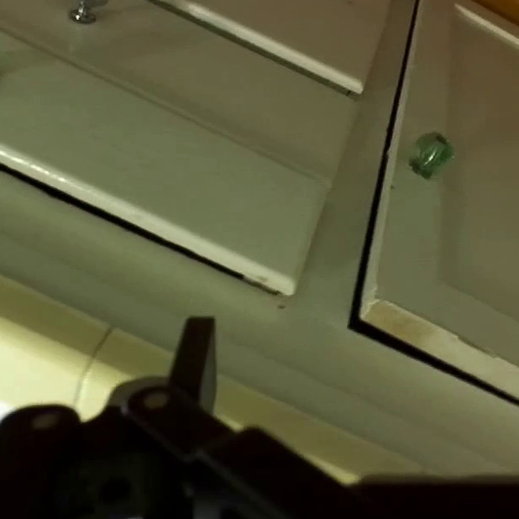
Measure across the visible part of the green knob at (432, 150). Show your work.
Real span ~ 3.4 cm
Opposite edges: (412, 170), (445, 138)
Span in pixels = sqrt((445 - 412)**2 + (170 - 138)**2) = 46 px
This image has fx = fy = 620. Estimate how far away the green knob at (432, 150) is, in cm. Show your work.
Depth = focal length * real span / span in pixels = 620 * 3.4 / 46 = 45.8 cm
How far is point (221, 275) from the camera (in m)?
0.341
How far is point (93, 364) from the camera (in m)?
0.258
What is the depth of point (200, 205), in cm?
35.6
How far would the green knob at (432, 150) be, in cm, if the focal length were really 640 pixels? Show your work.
Depth = focal length * real span / span in pixels = 640 * 3.4 / 46 = 47.3 cm
